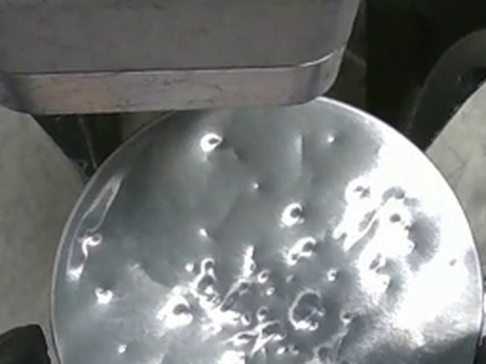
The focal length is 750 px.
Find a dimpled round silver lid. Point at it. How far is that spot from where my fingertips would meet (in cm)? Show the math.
Where the fingertips would meet: pixel (253, 348), depth ≈ 14.9 cm
Dimpled round silver lid: pixel (268, 317), depth ≈ 14.4 cm
Ahead = object depth − fingertip depth = 14.4 − 14.9 = -0.5 cm
Right of the fingertips ≈ 0.3 cm
Down from the fingertips ≈ -0.7 cm
Straight-line distance = √(ahead² + right² + down²) = √((-0.5)² + 0.3² + (-0.7)²) = 0.9 cm
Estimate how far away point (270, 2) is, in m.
0.068
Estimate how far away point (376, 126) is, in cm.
14.2
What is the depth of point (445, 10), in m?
0.147
